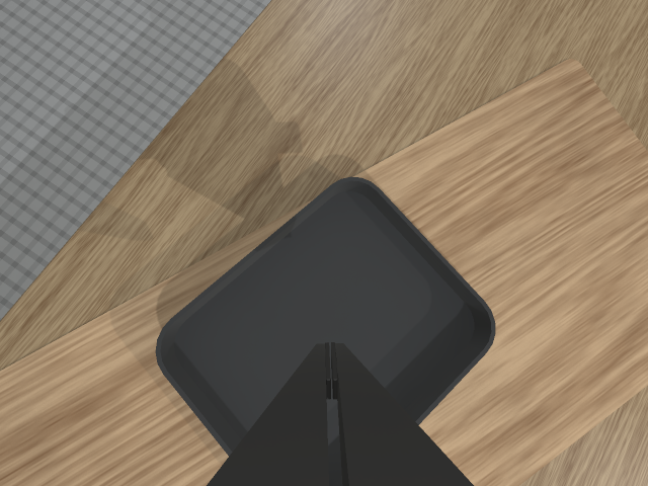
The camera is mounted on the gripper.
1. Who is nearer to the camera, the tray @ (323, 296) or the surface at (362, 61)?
The tray @ (323, 296).
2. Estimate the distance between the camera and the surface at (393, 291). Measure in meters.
0.225 m.
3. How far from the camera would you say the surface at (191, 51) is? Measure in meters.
1.062 m.
